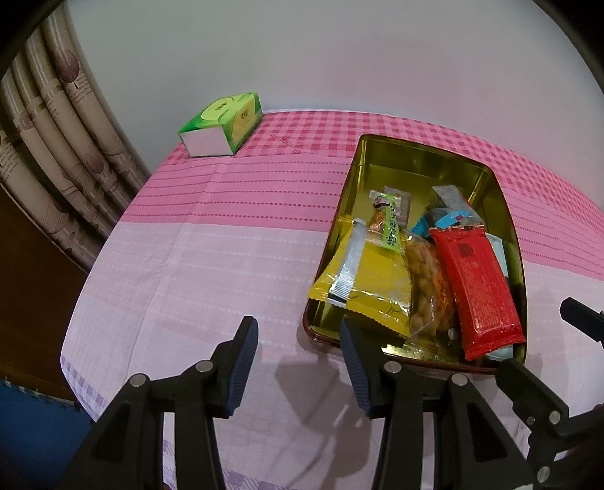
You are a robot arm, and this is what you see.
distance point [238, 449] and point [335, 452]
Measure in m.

0.08 m.

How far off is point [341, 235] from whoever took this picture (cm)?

17 cm.

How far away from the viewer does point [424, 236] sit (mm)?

184 mm.

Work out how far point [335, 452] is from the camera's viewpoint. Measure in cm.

13 cm.

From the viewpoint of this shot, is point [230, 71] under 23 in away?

Yes.

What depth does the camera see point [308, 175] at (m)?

0.28 m.

